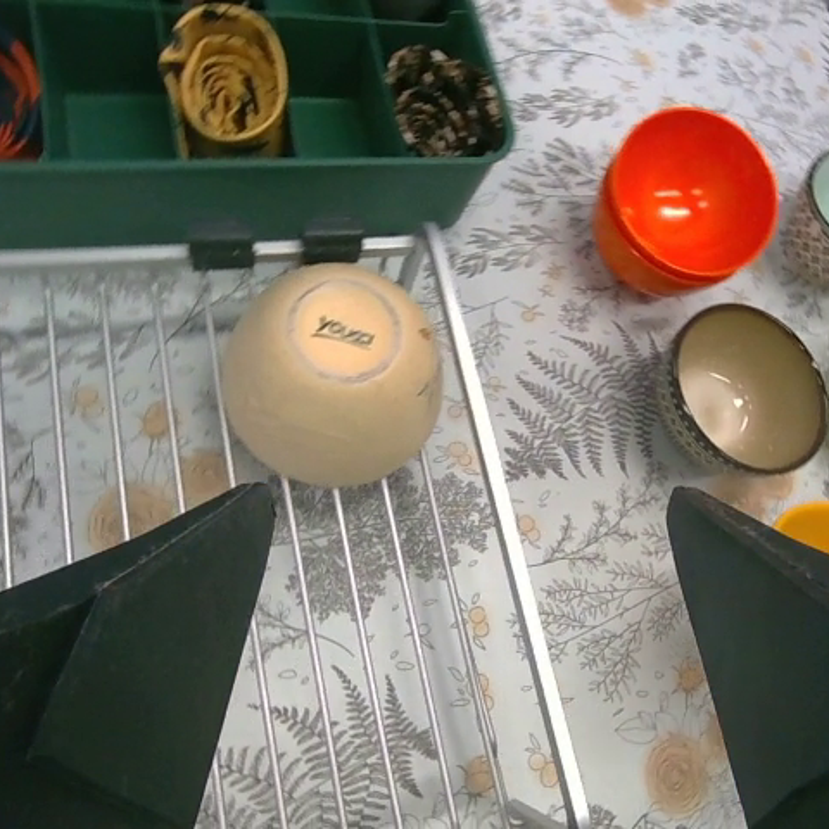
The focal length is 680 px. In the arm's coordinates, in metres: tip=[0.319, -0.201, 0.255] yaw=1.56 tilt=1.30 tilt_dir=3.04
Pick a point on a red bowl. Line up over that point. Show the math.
Red bowl: at (693, 197)
Spot straight below the gripper: (330, 620)
Error right in the picture ≈ 0.207 m
Error up in the picture ≈ 0.275 m
Picture right, in the arm's axes = (cos(yaw), sin(yaw)) = (cos(1.56), sin(1.56)) = (0.011, 1.000)
Picture up, in the arm's axes = (-sin(yaw), cos(yaw)) = (-1.000, 0.011)
Move = error right × picture right + error up × picture up = 0.207 × (0.011, 1.000) + 0.275 × (-1.000, 0.011) = (-0.273, 0.210) m
Goal = tip + move = (0.319, -0.201) + (-0.273, 0.210) = (0.046, 0.009) m
Length of the move = √((-0.273)² + 0.210²) = 0.344 m
Lined up to begin with (within 0.02 m)? 0.344 ≥ 0.02, so no
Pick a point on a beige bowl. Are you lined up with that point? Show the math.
Beige bowl: at (334, 367)
Spot straight below the gripper: (330, 620)
Error right in the picture ≈ -0.021 m
Error up in the picture ≈ 0.089 m
Picture right, in the arm's axes = (cos(yaw), sin(yaw)) = (cos(1.56), sin(1.56)) = (0.011, 1.000)
Picture up, in the arm's axes = (-sin(yaw), cos(yaw)) = (-1.000, 0.011)
Move = error right × picture right + error up × picture up = -0.021 × (0.011, 1.000) + 0.089 × (-1.000, 0.011) = (-0.089, -0.020) m
Goal = tip + move = (0.319, -0.201) + (-0.089, -0.020) = (0.230, -0.221) m
Length of the move = √((-0.089)² + (-0.020)²) = 0.091 m
Lined up (within 0.02 m)? 0.091 ≥ 0.02, so no
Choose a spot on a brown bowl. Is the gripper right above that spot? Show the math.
Brown bowl: at (740, 384)
Spot straight below the gripper: (330, 620)
Error right in the picture ≈ 0.258 m
Error up in the picture ≈ 0.163 m
Picture right, in the arm's axes = (cos(yaw), sin(yaw)) = (cos(1.56), sin(1.56)) = (0.011, 1.000)
Picture up, in the arm's axes = (-sin(yaw), cos(yaw)) = (-1.000, 0.011)
Move = error right × picture right + error up × picture up = 0.258 × (0.011, 1.000) + 0.163 × (-1.000, 0.011) = (-0.160, 0.260) m
Goal = tip + move = (0.319, -0.201) + (-0.160, 0.260) = (0.159, 0.059) m
Length of the move = √((-0.160)² + 0.260²) = 0.305 m
Lined up (within 0.02 m)? 0.305 ≥ 0.02, so no
